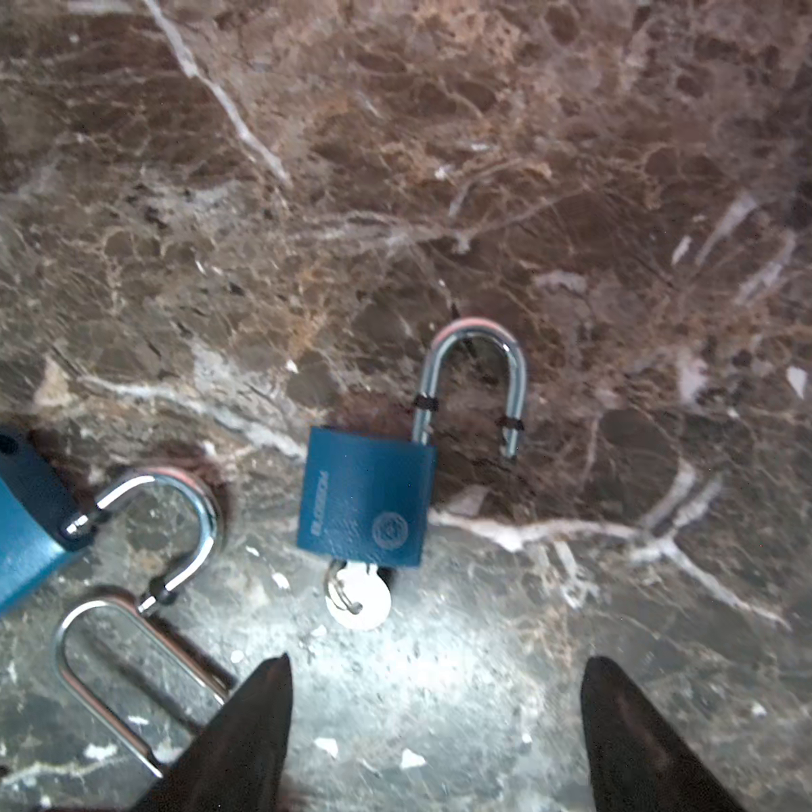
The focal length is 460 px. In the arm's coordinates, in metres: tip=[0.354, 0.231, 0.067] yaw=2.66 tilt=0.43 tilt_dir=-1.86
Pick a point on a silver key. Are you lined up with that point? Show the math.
Silver key: pixel (358, 597)
Spot straight below the gripper: (442, 578)
Gap right in the image ≈ -0.025 m
Gap up in the image ≈ -0.003 m
Image right, in the arm's axes = (cos(yaw), sin(yaw)) = (cos(2.66), sin(2.66)) = (-0.886, 0.463)
Image up, in the arm's axes = (-sin(yaw), cos(yaw)) = (-0.463, -0.886)
Move = gap right × image right + gap up × image up = -0.025 × (-0.886, 0.463) + (-0.003) × (-0.463, -0.886) = (0.024, -0.009) m
New position = tip + move = (0.354, 0.231) + (0.024, -0.009) = (0.378, 0.222) m
Length of the move = √(0.024² + (-0.009)²) = 0.026 m
Lined up (within 0.02 m)? 0.026 ≥ 0.02, so no
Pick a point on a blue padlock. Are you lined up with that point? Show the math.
Blue padlock: pixel (364, 496)
Spot straight below the gripper: (442, 578)
Gap right in the image ≈ -0.021 m
Gap up in the image ≈ 0.027 m
Image right, in the arm's axes = (cos(yaw), sin(yaw)) = (cos(2.66), sin(2.66)) = (-0.886, 0.463)
Image up, in the arm's axes = (-sin(yaw), cos(yaw)) = (-0.463, -0.886)
Move = gap right × image right + gap up × image up = -0.021 × (-0.886, 0.463) + 0.027 × (-0.463, -0.886) = (0.006, -0.034) m
New position = tip + move = (0.354, 0.231) + (0.006, -0.034) = (0.360, 0.197) m
Length of the move = √(0.006² + (-0.034)²) = 0.035 m
Lined up (within 0.02 m)? 0.035 ≥ 0.02, so no
